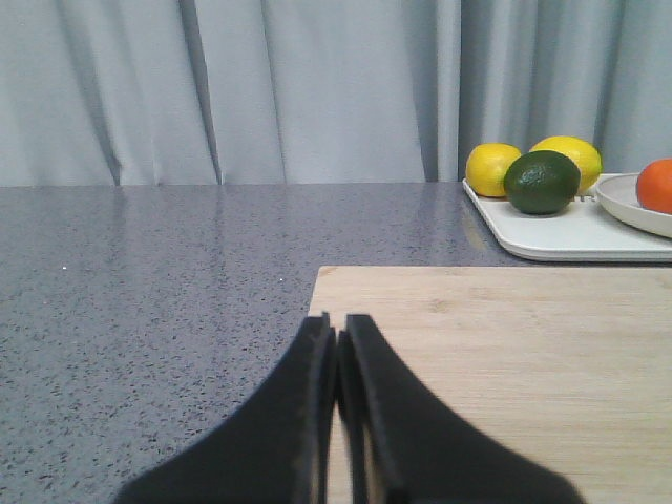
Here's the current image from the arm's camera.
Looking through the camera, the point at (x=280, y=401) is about 8.1cm away.
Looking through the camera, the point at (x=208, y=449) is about 6.7cm away.
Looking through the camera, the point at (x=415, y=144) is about 68.2cm away.
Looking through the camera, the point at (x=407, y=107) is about 66.5cm away.
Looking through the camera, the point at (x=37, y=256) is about 47.0cm away.
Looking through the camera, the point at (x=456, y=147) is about 69.2cm away.
